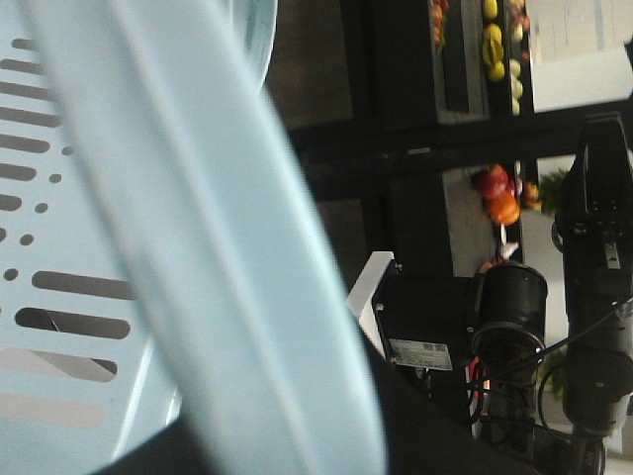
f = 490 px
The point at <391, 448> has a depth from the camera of 6.4 cm.
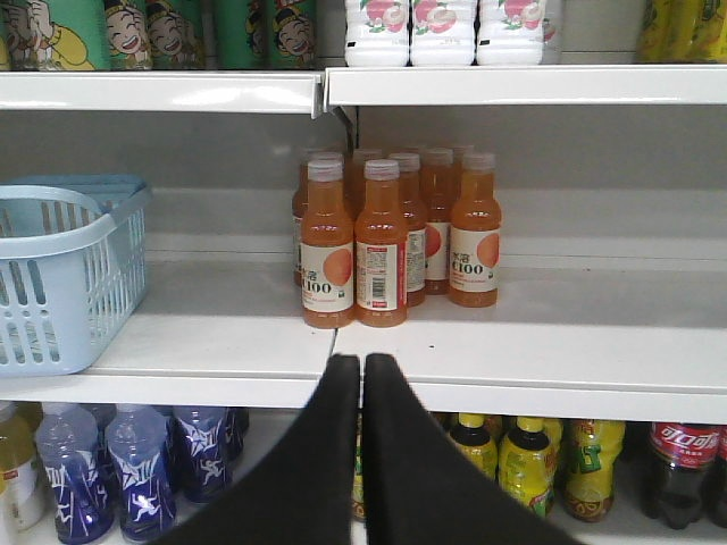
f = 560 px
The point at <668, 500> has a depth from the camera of 74.5 cm.
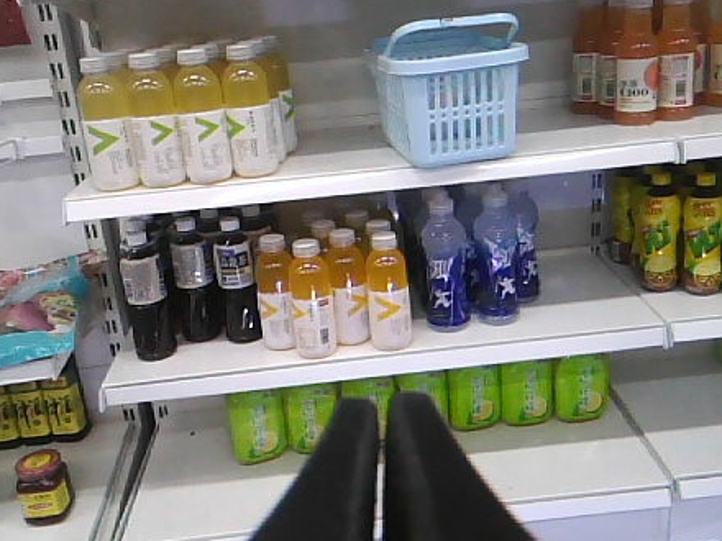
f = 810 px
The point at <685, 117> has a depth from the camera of 127.0 cm.
